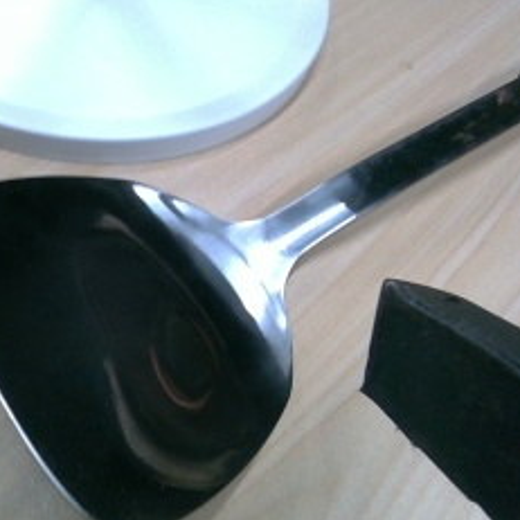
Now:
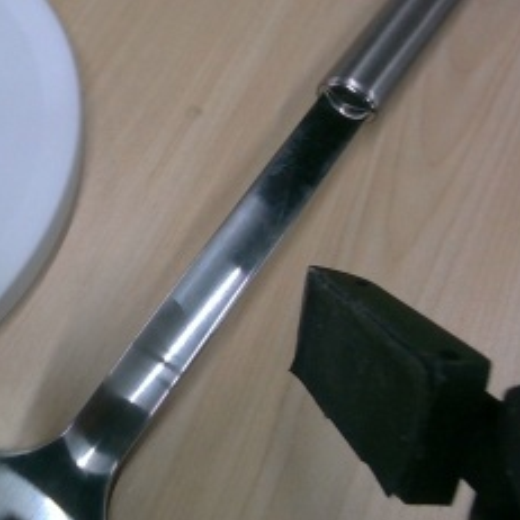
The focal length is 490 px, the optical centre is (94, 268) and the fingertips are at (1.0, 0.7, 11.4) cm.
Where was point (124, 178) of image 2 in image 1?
[340, 89]
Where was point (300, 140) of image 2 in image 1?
[495, 99]
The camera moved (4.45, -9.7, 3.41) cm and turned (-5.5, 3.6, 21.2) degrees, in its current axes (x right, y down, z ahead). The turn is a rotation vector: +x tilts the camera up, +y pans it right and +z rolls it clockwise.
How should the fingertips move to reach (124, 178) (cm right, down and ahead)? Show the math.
Match in image 1: (340, 89)
Lens distortion: small
With the camera's turn undone = (340, 89) rotated by (5.5, -3.6, -21.2) degrees = (223, -35)
Parallax in y = -35 - 178 = -213 px
Pixels from centre = -35 - 268 = -303 px
Depth = (focal length * move down - pixels from centre * move ahead) / parallax = (490 * (-9.7) - (-303) * 3.41) / (-213) = (-4753 - (-1033.23)) / (-213) = -3719.77 / (-213) = 17.5 cm
Right of the camera = (x - centre x) * depth / focal length = (124 - 94) * 17.5 / 490 = 1.1 cm
Down from the camera = (y - centre y) * depth / focal length = (178 - 268) * 17.5 / 490 = -3.2 cm
From the fingertips = (right, down, depth) - fingertips = (1.1, -3.2, 17.5) - (1.0, 0.7, 11.4) = (0.1, -3.9, 6.1) cm
Between the fingers? no
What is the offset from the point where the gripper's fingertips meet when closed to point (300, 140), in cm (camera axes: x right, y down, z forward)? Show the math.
Match in image 1: (495, 99)
Lens distortion: small
With the camera's turn undone = (495, 99) rotated by (5.5, -3.6, -21.2) degrees = (370, -77)
Parallax in y = -77 - 140 = -217 px
Pixels from centre = -77 - 268 = -345 px
Depth = (focal length * move down - pixels from centre * move ahead) / parallax = (490 * (-9.7) - (-345) * 3.41) / (-217) = (-4753 - (-1176.45)) / (-217) = -3576.55 / (-217) = 16.5 cm
Right of the camera = (x - centre x) * depth / focal length = (300 - 94) * 16.5 / 490 = 6.9 cm
Down from the camera = (y - centre y) * depth / focal length = (140 - 268) * 16.5 / 490 = -4.3 cm
From the fingertips = (right, down, depth) - fingertips = (6.9, -4.3, 16.5) - (1.0, 0.7, 11.4) = (5.9, -5.0, 5.1) cm
Between the fingers? no
